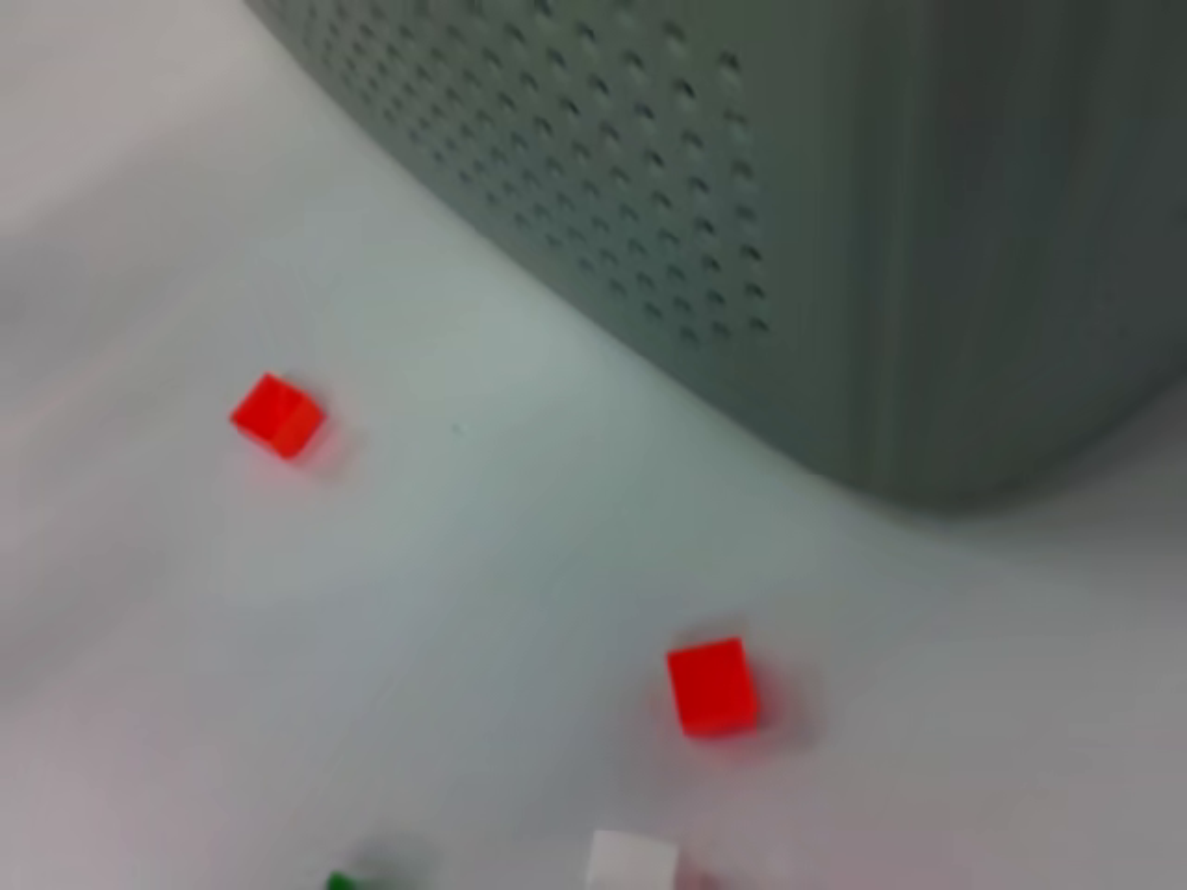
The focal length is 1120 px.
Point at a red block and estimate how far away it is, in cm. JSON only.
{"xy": [713, 685], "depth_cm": 22.7}
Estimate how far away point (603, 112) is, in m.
0.19
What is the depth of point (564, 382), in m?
0.29
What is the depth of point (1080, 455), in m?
0.25
